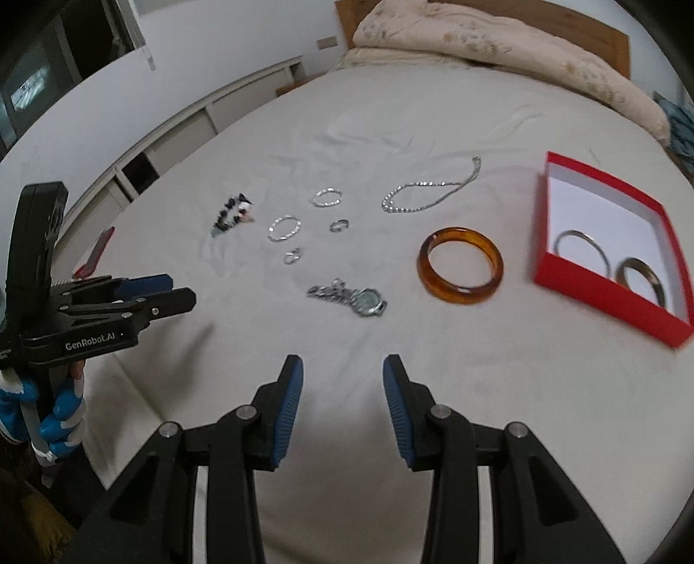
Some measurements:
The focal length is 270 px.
### How far off is the spot at (322, 381) from whoever took this picture?
17.9 cm

### What's the range from the camera to the spot at (133, 307)?
12.5 cm

### I'm trying to figure out if the spot at (335, 79) or the spot at (551, 345) is closer to the camera. Which?
The spot at (551, 345)

### distance camera the spot at (556, 208)
21.8 cm

### Estimate the distance that separates the spot at (133, 307) and the spot at (322, 381).
13.6 cm

### What's the distance to the spot at (310, 272) from the camera position?
24.1 cm

